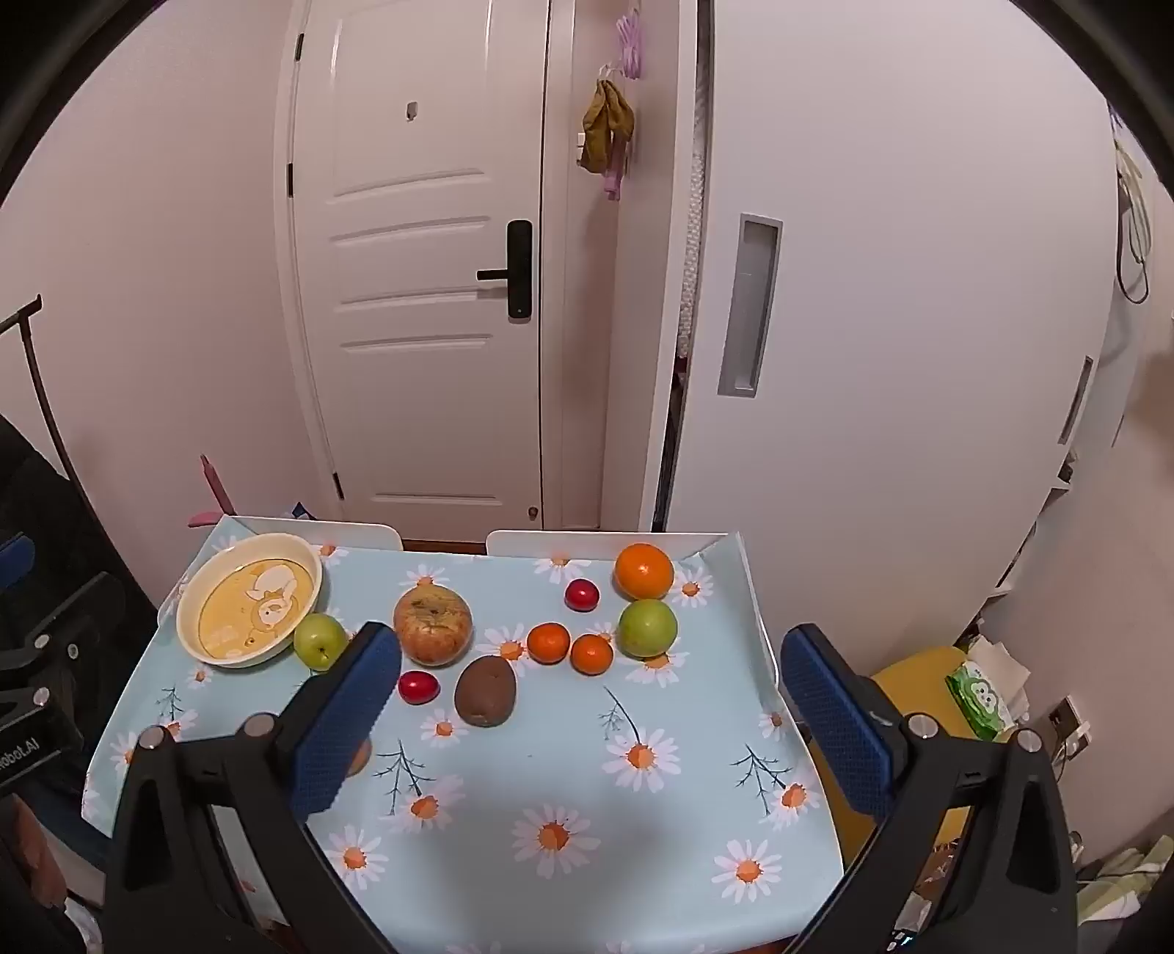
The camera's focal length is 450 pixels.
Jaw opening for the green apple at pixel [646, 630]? 53 mm
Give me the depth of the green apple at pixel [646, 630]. 373 mm
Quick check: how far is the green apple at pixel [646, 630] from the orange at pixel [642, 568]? 76 mm
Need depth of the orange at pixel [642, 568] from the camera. 434 mm
